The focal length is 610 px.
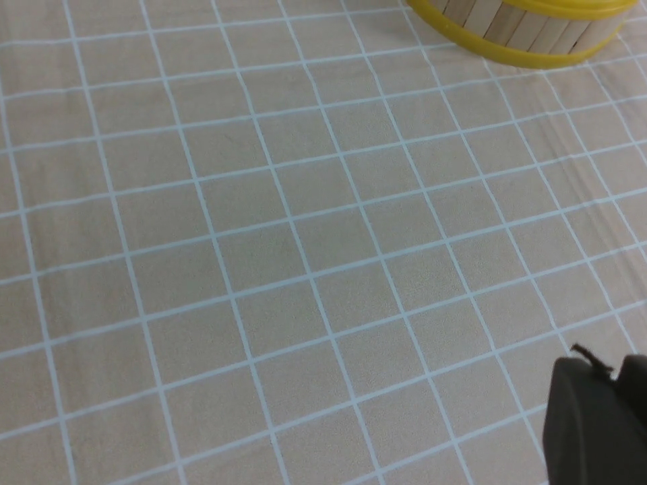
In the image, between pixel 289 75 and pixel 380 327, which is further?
pixel 289 75

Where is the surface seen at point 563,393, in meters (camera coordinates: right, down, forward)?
(0.042, 0.026, 0.103)

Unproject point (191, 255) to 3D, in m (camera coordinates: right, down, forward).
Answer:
(-0.077, 0.008, 0.363)

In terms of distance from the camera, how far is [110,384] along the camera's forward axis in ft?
1.062

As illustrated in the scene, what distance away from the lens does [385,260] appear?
387 mm

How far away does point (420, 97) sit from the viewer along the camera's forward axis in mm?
454

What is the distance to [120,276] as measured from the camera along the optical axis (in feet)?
1.147

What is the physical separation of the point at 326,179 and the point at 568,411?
0.316 meters

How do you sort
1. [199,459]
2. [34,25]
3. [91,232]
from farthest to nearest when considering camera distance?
[34,25] → [91,232] → [199,459]

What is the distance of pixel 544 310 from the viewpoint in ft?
1.295

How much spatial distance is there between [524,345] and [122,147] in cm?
28.0

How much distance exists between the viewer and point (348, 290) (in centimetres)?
37.2

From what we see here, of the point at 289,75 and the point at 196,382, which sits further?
the point at 289,75

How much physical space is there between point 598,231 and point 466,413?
0.179 metres

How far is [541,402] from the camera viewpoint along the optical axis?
0.366m

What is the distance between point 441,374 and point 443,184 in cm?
13.6

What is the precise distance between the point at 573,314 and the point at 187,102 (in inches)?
11.53

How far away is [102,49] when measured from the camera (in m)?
0.415

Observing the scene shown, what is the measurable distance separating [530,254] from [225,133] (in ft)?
0.728

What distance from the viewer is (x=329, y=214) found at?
1.291ft

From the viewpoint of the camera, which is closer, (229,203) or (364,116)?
(229,203)

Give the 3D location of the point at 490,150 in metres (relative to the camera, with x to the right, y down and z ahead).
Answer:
(0.124, -0.068, 0.445)

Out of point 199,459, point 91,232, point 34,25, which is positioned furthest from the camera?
point 34,25
